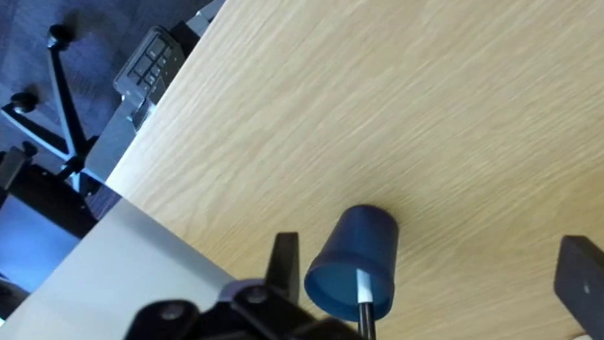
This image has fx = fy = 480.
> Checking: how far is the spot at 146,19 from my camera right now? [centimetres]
140.7 cm.
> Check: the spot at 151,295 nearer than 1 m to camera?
Yes.
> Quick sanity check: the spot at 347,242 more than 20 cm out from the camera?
Yes.
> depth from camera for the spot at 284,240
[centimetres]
14.5 cm.
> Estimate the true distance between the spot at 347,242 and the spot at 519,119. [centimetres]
16.2 cm.
